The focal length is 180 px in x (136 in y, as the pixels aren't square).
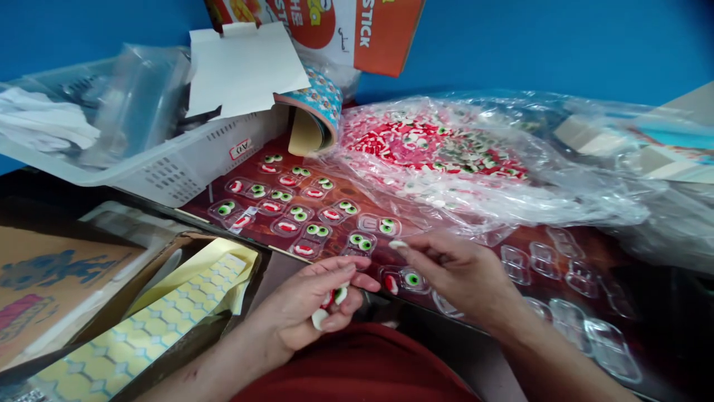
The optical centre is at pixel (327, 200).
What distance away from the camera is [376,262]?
0.272 meters

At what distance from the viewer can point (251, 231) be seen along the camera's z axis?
28.4 centimetres

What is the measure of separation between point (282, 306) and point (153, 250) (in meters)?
0.723

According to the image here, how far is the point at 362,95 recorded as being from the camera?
523 mm

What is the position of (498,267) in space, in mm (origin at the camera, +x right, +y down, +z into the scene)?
(142, 74, 146)

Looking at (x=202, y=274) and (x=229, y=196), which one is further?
(x=202, y=274)

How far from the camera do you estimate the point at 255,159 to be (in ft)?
1.229

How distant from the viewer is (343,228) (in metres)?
0.303

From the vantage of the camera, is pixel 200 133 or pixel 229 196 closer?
pixel 200 133

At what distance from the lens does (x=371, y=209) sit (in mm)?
333

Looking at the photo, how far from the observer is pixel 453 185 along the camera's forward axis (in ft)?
1.125

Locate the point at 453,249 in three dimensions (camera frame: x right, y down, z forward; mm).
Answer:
(115, 61, 161)

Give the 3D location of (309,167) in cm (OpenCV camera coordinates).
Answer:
(-3.8, -8.9, 37.0)

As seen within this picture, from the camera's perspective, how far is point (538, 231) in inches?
13.72

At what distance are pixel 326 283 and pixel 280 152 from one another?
345 millimetres

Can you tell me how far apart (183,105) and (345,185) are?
1.093 ft

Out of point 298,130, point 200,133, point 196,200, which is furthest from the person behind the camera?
point 298,130

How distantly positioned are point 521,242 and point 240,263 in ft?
2.051

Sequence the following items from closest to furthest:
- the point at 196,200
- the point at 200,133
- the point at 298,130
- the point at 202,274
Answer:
1. the point at 200,133
2. the point at 196,200
3. the point at 298,130
4. the point at 202,274

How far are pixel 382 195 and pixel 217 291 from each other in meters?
0.499

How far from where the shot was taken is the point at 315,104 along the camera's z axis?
0.304 meters

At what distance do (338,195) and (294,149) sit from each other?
0.171 metres
